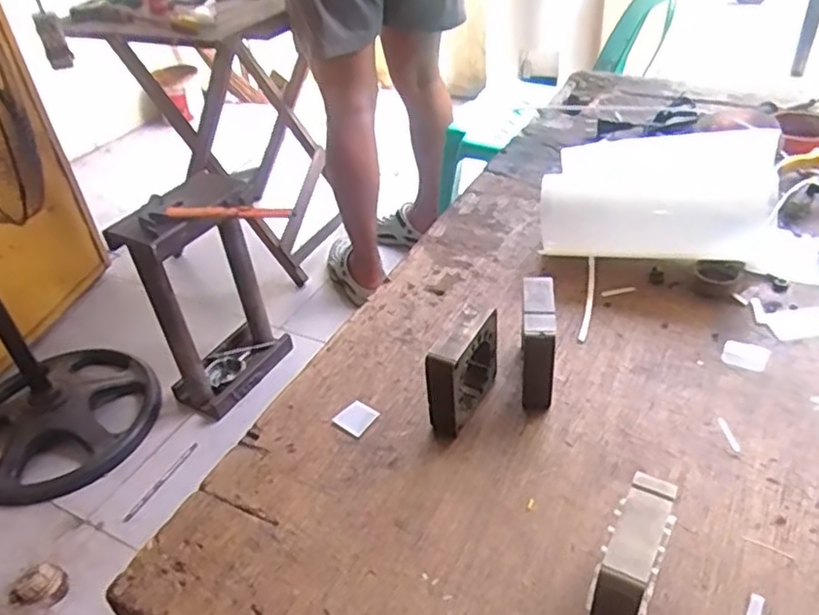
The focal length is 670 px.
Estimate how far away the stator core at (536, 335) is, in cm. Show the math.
Edge pixels: (539, 276), (538, 411)
True size ≈ 10.4 cm
Size in pixels = √((539 − 538)² + (411 − 276)²) = 135 px
Depth = focal length × true size ÷ size in pixels = 670 × 10.4 ÷ 135 = 51.6 cm
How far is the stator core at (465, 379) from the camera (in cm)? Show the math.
Edge pixels: (459, 314), (459, 432)
True size ≈ 8.7 cm
Size in pixels = 432 − 314 = 118 px
Depth = focal length × true size ÷ size in pixels = 670 × 8.7 ÷ 118 = 49.4 cm
